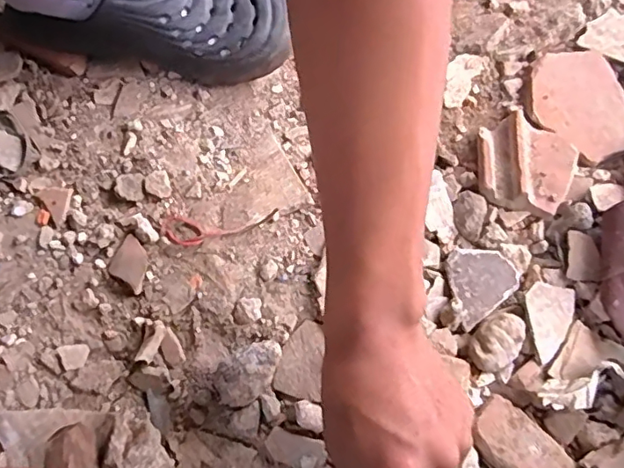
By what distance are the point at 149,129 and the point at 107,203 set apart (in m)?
0.078

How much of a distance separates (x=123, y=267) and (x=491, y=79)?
371 mm

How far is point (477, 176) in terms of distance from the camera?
1.530ft

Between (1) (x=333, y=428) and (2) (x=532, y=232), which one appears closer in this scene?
(1) (x=333, y=428)

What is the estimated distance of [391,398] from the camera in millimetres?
298

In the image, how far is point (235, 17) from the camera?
0.468 meters

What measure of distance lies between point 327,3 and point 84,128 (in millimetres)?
325

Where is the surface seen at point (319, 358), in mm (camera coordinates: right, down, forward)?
(6, 94, 411)

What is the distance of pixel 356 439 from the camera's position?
0.296 metres

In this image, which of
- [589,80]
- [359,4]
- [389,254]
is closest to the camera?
[359,4]

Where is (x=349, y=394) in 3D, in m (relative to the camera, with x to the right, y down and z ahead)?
(0.021, 0.089, 0.301)

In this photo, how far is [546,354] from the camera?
0.409 m

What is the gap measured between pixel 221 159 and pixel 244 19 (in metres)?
0.120

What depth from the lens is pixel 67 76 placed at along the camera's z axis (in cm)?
51.2

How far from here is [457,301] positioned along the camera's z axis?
42.3 cm

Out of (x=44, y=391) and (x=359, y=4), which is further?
(x=44, y=391)

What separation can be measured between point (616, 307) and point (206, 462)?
12.77 inches

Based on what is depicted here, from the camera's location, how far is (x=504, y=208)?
18.11 inches

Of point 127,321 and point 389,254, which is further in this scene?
point 127,321

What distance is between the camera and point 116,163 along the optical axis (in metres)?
0.480

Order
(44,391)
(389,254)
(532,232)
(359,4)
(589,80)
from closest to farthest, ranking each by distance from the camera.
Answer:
(359,4) < (389,254) < (44,391) < (532,232) < (589,80)

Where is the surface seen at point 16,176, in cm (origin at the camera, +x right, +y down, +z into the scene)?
(-25.6, -5.0, 47.1)

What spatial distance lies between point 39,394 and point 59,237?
12.6 cm
